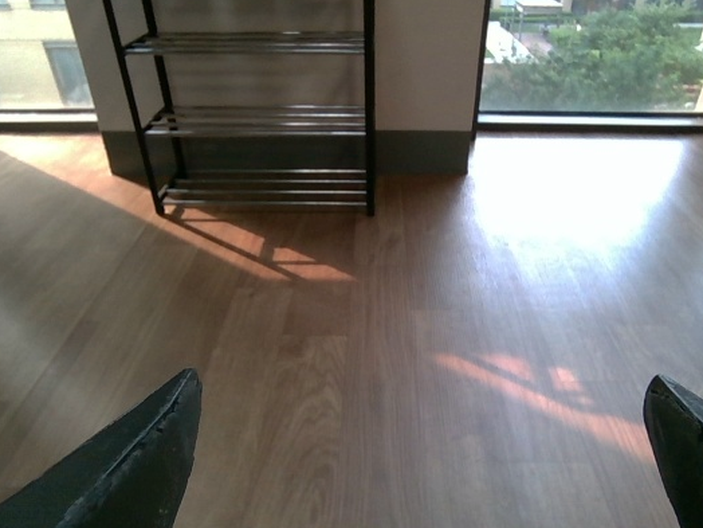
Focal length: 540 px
The range from the camera to the spot at x=200, y=309 is 959 millimetres.
Depth-wise, of the spot at x=608, y=225 and the spot at x=656, y=176, the nearer is the spot at x=608, y=225.
Of the two, the spot at x=644, y=204 and the spot at x=323, y=399, the farther is the spot at x=644, y=204.
The scene depth at the spot at x=687, y=190 is 1342 millimetres.
The straight-line distance between the spot at x=323, y=399 and the spot at x=656, y=176 is 1175 millimetres.
Looking through the camera, the spot at x=350, y=497 is about 642 millimetres away.
The distance of the spot at x=687, y=190 from the spot at x=608, y=225 is about 335 millimetres.
